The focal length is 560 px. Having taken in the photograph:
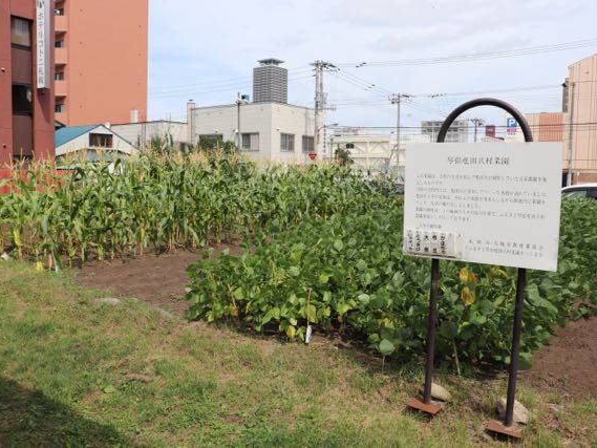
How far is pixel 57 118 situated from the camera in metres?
43.2

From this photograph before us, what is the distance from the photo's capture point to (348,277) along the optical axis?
519 centimetres

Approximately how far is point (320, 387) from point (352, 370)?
36 centimetres

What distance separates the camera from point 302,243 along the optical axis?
587 cm

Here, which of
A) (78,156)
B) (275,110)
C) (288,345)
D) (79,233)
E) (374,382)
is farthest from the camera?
(275,110)

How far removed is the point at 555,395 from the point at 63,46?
44431 mm

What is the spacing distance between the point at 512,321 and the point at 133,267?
617cm

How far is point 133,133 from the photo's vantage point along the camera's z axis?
4565 cm

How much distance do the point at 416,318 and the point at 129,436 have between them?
2.28m

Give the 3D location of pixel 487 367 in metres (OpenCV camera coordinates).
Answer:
(1.57, 1.19, 4.68)

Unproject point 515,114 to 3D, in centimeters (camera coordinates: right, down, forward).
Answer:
(143, -72, 370)

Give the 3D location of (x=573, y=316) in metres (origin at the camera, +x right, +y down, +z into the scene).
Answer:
(2.76, 0.93, 5.65)

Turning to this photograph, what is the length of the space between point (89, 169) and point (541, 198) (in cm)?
798

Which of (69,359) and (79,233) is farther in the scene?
(79,233)

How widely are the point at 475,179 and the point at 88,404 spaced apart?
10.6 feet

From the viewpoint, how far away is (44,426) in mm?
3845

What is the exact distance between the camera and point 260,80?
59.5m

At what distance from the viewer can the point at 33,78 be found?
23.0 m

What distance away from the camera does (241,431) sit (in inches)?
146

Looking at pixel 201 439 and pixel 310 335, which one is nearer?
pixel 201 439

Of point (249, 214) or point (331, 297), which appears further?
point (249, 214)

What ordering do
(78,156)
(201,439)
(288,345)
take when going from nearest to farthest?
(201,439) < (288,345) < (78,156)

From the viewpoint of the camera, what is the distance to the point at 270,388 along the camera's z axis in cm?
430
